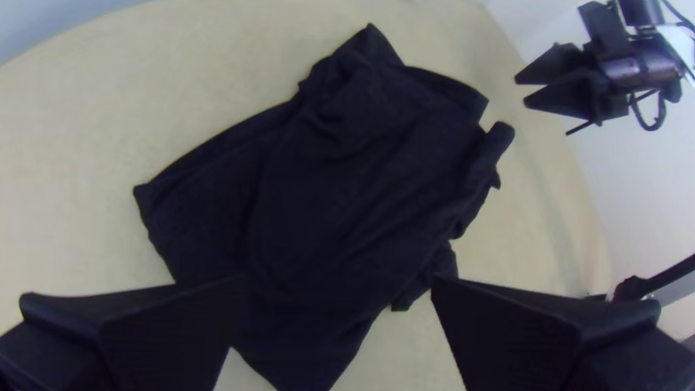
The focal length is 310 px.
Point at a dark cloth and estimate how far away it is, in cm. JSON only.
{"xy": [321, 201], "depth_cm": 24.2}
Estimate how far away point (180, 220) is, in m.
0.20
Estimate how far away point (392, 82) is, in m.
0.29
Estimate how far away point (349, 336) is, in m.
0.21
